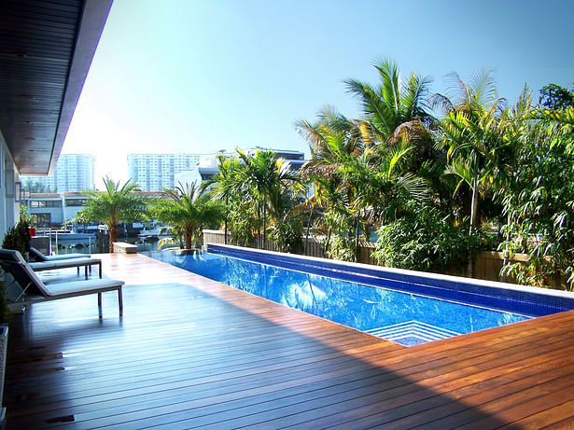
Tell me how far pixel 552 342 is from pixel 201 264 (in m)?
9.86

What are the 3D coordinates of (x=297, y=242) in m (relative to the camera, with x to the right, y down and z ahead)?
(0.28, 0.75, 11.80)

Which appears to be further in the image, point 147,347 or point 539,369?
point 147,347

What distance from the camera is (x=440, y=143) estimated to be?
8648mm

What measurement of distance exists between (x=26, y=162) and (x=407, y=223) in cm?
998

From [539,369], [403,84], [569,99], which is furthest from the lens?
[403,84]

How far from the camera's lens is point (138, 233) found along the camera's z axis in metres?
27.9

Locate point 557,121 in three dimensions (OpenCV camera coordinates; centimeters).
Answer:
(359, -124, 582)

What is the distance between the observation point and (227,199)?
12.9 m

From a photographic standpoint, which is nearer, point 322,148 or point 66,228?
point 322,148

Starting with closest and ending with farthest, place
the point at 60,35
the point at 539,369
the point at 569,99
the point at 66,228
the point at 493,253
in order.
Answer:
1. the point at 539,369
2. the point at 60,35
3. the point at 493,253
4. the point at 569,99
5. the point at 66,228

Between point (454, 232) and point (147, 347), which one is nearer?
point (147, 347)

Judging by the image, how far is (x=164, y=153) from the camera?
7244cm

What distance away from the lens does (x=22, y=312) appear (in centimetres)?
502

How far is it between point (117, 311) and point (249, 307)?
1.57 metres

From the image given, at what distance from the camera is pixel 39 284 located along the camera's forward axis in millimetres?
4441

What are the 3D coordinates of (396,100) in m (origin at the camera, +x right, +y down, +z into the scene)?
(2.67, -2.81, 10.76)

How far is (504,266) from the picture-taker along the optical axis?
6.71 metres

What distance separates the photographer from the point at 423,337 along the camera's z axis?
5395mm

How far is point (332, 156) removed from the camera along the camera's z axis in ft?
37.4

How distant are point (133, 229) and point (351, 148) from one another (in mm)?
21806

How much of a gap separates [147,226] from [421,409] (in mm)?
24369

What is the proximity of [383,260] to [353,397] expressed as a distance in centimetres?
612
